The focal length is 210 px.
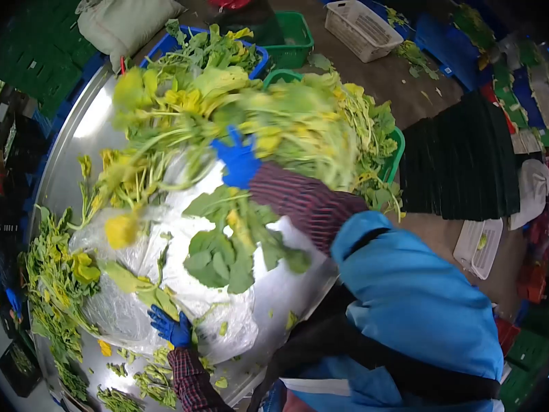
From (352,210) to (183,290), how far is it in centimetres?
46.2

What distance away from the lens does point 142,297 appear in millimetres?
474

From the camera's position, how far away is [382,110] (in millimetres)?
651

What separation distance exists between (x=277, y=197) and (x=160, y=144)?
0.323 meters

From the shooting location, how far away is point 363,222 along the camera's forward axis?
0.910 ft

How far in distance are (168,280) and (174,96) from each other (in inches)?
18.62

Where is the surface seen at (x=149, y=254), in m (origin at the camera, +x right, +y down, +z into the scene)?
(-0.340, 0.131, 0.493)

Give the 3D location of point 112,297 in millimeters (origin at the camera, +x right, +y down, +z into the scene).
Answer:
(-512, 287, 473)

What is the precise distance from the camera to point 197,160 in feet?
1.540

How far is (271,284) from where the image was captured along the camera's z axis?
510 millimetres

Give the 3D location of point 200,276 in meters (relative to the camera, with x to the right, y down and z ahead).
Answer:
(-0.186, 0.177, 0.490)

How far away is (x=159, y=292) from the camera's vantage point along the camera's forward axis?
0.484 m

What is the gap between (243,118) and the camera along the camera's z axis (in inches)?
17.68

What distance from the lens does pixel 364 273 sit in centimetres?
22.0

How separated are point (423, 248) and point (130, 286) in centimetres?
65.9

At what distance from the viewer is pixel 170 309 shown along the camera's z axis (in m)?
0.486

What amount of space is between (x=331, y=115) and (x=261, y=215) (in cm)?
29.7

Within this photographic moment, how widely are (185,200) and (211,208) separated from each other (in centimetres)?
9.0

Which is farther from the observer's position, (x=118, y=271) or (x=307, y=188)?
(x=118, y=271)
